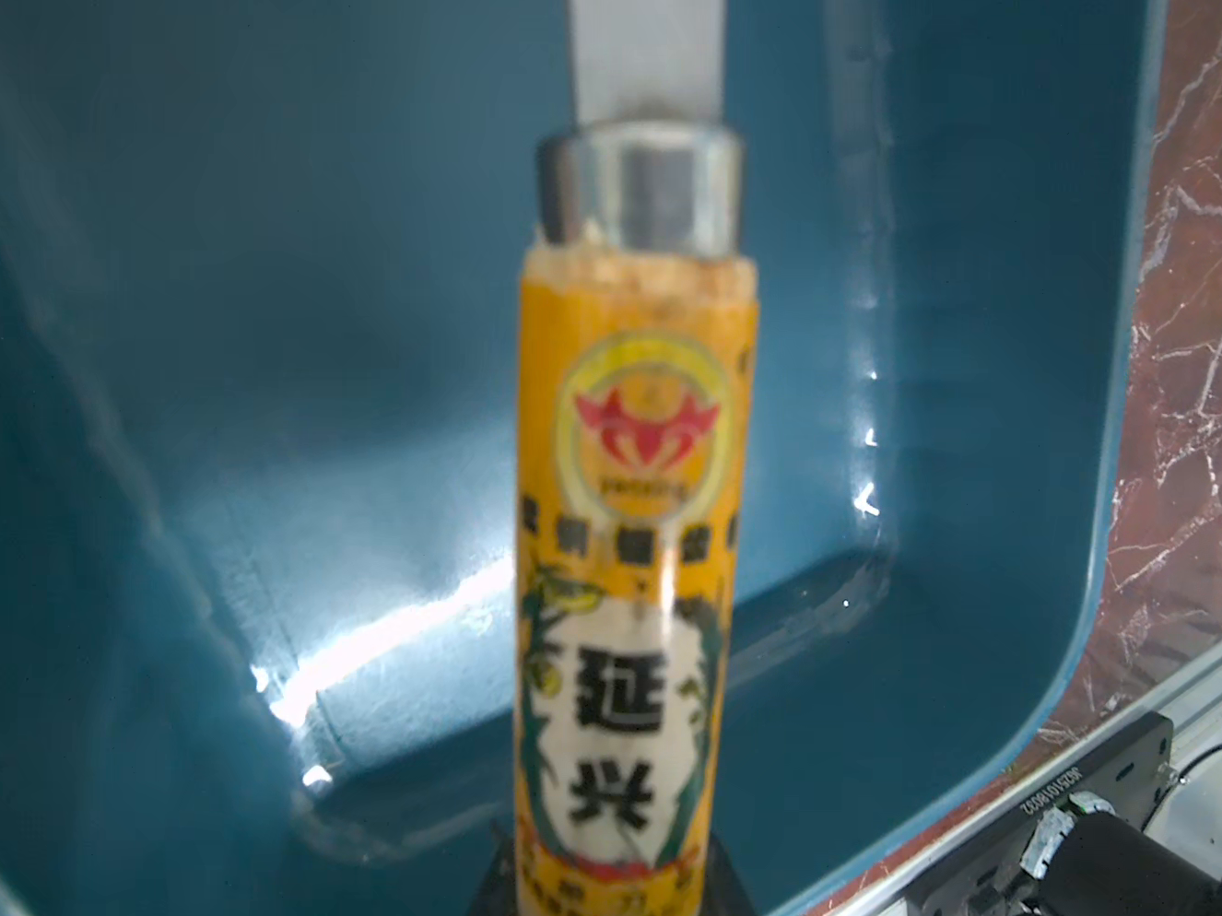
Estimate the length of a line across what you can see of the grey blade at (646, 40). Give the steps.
Physical size ≈ 1.1 cm
Endpoints: (570, 40), (723, 40)
Apparent size = 723 - 570 = 153 px
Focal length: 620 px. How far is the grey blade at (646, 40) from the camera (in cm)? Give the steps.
Depth = focal length · physical size / apparent size = 620 · 1.1 / 153 = 4.5 cm
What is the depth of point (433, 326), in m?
0.153
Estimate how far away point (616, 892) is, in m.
0.062
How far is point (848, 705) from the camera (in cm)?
20.3
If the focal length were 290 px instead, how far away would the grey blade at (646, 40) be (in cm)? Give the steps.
Depth = focal length · physical size / apparent size = 290 · 1.1 / 153 = 2.1 cm
